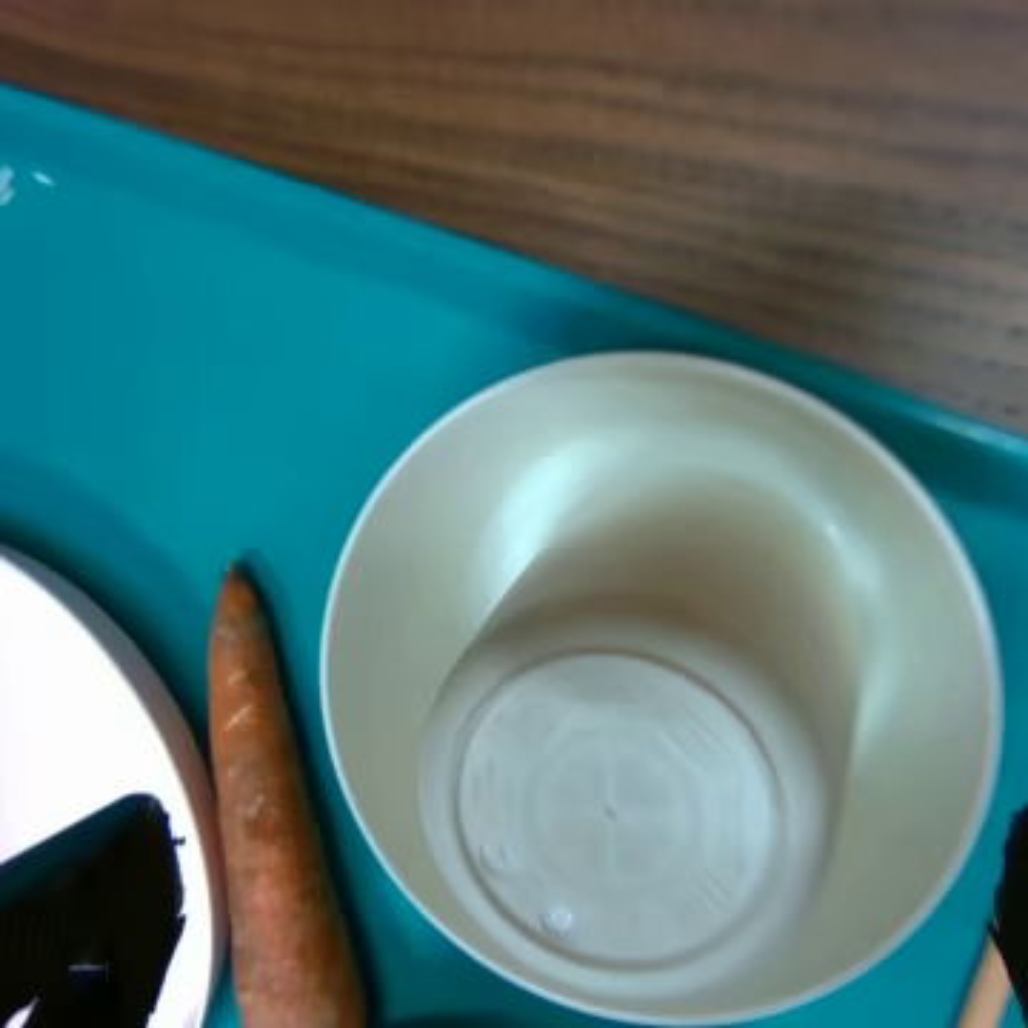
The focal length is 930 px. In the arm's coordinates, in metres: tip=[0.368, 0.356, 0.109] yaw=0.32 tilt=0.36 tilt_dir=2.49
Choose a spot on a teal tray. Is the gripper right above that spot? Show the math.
Teal tray: at (58, 338)
Going straight down, the gripper lands at: (624, 760)
Offset right in the image ~ -0.162 m
Offset up in the image ~ 0.059 m
Image right, in the arm's axes = (cos(yaw), sin(yaw)) = (cos(0.32), sin(0.32)) = (0.949, 0.315)
Image up, in the arm's axes = (-sin(yaw), cos(yaw)) = (-0.315, 0.949)
Move = offset right * image right + offset up * image up = -0.162 * (0.949, 0.315) + 0.059 * (-0.315, 0.949) = (-0.172, 0.005) m
Target = tip + move = (0.368, 0.356) + (-0.172, 0.005) = (0.196, 0.361) m
Distance to move = sqrt((-0.172)**2 + 0.005**2) = 0.172 m
Lined up (within 0.02 m)? 0.172 >= 0.02, so no
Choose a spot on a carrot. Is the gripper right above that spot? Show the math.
Carrot: at (292, 955)
Going straight down, the gripper lands at: (624, 760)
Offset right in the image ~ -0.088 m
Offset up in the image ~ -0.081 m
Image right, in the arm's axes = (cos(yaw), sin(yaw)) = (cos(0.32), sin(0.32)) = (0.949, 0.315)
Image up, in the arm's axes = (-sin(yaw), cos(yaw)) = (-0.315, 0.949)
Move = offset right * image right + offset up * image up = -0.088 * (0.949, 0.315) + (-0.081) * (-0.315, 0.949) = (-0.058, -0.105) m
Target = tip + move = (0.368, 0.356) + (-0.058, -0.105) = (0.310, 0.251) m
Distance to move = sqrt((-0.058)**2 + (-0.105)**2) = 0.120 m
Lined up (within 0.02 m)? 0.120 >= 0.02, so no
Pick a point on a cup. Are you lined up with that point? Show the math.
Cup: at (661, 669)
Going straight down, the gripper lands at: (624, 760)
Offset right in the image ~ 0.004 m
Offset up in the image ~ 0.012 m
Image right, in the arm's axes = (cos(yaw), sin(yaw)) = (cos(0.32), sin(0.32)) = (0.949, 0.315)
Image up, in the arm's axes = (-sin(yaw), cos(yaw)) = (-0.315, 0.949)
Move = offset right * image right + offset up * image up = 0.004 * (0.949, 0.315) + 0.012 * (-0.315, 0.949) = (0.000, 0.013) m
Target = tip + move = (0.368, 0.356) + (0.000, 0.013) = (0.368, 0.369) m
Distance to move = sqrt(0.000**2 + 0.013**2) = 0.013 m
Lined up (within 0.02 m)? 0.013 < 0.02, so yes
